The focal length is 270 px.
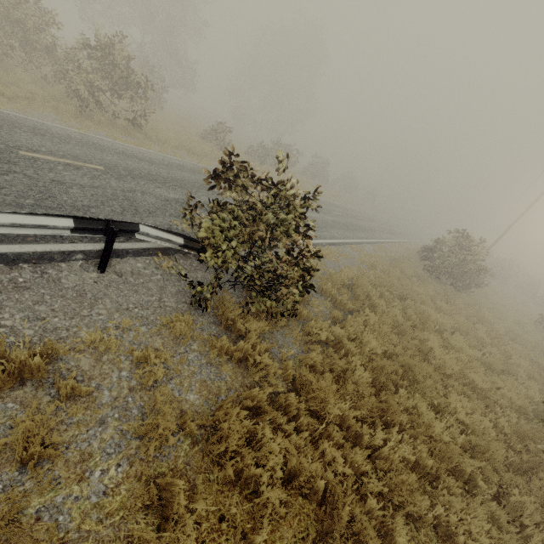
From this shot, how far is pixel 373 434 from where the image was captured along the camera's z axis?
4.18m

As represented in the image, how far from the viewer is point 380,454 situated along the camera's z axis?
13.3 feet

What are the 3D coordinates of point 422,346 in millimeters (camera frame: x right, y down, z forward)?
(4040, 2003, 7324)

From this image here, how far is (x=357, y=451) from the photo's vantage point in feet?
12.8

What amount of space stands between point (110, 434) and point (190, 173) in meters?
10.4

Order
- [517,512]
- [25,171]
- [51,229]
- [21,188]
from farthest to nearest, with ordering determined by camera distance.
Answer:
[25,171] > [21,188] > [517,512] > [51,229]

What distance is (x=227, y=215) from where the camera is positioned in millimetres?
3729

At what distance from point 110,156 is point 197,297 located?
255 inches

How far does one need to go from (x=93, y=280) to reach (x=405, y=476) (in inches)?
210

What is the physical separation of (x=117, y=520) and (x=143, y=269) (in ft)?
12.2

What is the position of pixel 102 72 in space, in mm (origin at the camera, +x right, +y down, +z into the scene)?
(-7447, -8754, 11945)

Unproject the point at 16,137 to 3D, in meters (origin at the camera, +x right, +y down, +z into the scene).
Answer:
(-6.32, -3.33, 6.73)

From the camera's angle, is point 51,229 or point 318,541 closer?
point 318,541

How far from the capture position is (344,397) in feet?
15.9

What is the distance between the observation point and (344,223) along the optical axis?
18594 millimetres

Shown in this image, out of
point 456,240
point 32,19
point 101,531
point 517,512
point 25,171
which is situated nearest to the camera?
point 101,531

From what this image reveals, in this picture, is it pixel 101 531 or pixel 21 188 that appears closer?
pixel 101 531

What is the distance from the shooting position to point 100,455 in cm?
260

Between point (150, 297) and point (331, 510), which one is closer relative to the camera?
point (331, 510)

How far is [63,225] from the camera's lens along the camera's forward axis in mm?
3914

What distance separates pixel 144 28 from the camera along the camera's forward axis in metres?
27.2

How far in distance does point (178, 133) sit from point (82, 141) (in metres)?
10.6
